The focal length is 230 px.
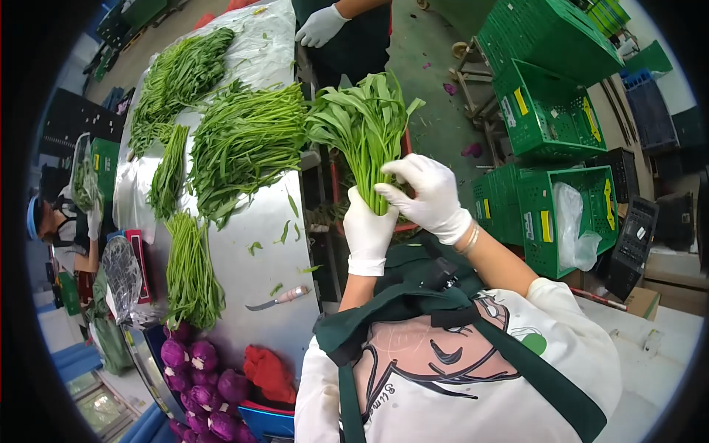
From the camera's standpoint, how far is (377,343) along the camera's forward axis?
23.8 centimetres

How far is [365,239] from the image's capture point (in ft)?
1.10

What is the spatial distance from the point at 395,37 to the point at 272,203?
6.128ft

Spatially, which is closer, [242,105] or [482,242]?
[482,242]

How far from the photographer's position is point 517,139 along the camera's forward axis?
2.495 feet

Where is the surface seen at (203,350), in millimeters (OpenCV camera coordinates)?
(-539, 404, 495)

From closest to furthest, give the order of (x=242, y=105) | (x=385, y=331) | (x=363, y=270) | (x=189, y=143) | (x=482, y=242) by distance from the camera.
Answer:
(x=385, y=331), (x=482, y=242), (x=363, y=270), (x=242, y=105), (x=189, y=143)

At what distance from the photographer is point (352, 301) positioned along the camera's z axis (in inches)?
13.79

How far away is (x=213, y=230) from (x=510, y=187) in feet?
4.00

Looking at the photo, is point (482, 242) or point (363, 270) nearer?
point (482, 242)

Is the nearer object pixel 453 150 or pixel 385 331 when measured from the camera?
pixel 385 331

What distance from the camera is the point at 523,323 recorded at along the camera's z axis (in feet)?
0.63

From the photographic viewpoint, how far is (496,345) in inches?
7.20

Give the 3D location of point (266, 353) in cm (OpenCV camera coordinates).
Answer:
(-31.7, 38.8, 55.5)

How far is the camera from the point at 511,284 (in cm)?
29.7

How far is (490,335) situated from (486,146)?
1.43 m

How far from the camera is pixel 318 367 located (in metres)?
0.28

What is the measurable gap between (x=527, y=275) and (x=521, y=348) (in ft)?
0.55

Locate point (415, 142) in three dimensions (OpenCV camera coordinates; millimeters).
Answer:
(295, -544, 1406)

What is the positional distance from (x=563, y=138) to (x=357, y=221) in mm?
1262

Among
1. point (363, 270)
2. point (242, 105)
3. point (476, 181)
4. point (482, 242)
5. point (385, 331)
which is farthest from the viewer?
point (476, 181)

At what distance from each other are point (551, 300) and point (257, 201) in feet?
2.21

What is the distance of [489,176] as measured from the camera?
1.14m
